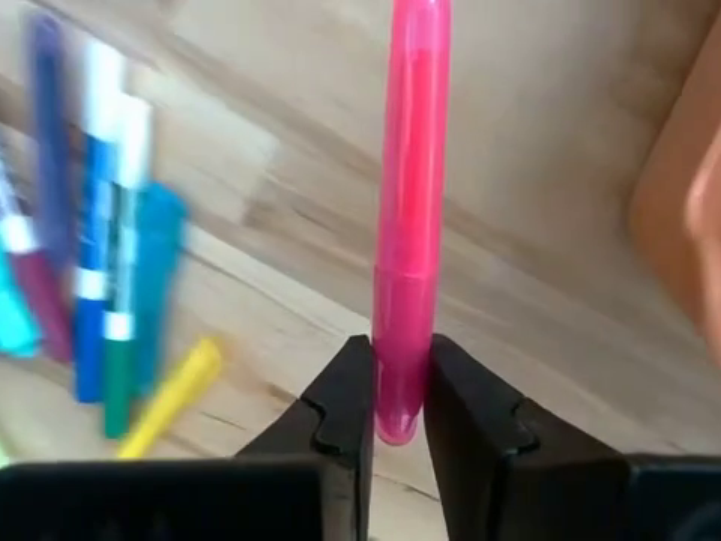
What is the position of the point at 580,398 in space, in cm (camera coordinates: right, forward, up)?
(8.4, 18.7, -4.9)

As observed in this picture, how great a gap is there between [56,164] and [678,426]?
252 mm

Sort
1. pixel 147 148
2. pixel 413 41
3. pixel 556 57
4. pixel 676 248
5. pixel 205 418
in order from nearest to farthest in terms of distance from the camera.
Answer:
1. pixel 413 41
2. pixel 676 248
3. pixel 556 57
4. pixel 147 148
5. pixel 205 418

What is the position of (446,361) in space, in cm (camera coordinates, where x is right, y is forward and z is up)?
(1.6, 9.0, -1.7)

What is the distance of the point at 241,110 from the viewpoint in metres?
0.17

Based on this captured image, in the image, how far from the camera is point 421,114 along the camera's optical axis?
0.277 feet

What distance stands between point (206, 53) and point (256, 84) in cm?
2.0

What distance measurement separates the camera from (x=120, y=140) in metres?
0.17

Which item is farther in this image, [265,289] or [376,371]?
[265,289]

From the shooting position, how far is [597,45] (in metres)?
0.15

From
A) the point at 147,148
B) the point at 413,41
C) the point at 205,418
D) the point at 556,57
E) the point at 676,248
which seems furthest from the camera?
the point at 205,418

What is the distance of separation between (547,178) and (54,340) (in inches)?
7.78

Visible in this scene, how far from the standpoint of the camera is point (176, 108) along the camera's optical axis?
17.2cm

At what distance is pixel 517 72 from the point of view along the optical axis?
15.8 cm

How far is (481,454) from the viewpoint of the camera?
0.07 metres

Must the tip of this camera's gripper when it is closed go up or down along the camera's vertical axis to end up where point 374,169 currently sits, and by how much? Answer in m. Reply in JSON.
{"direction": "up", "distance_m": 0.054}

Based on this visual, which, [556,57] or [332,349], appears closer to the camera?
[556,57]

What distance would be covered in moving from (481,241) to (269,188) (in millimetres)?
78

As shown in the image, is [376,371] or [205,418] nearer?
[376,371]

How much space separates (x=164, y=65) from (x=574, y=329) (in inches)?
6.88

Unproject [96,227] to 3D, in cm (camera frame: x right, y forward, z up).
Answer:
(-9.7, 17.7, 1.6)

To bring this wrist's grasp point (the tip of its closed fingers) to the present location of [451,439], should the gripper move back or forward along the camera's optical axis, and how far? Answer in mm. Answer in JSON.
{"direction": "back", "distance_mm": 30}

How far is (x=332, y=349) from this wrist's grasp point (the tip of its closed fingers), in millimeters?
85

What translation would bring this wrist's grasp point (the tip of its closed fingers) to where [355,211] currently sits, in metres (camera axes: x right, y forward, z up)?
(-0.011, 0.066, 0.040)

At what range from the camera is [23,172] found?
0.18 metres

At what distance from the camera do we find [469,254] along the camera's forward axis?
0.577 ft

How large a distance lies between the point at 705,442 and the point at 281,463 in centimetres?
21.1
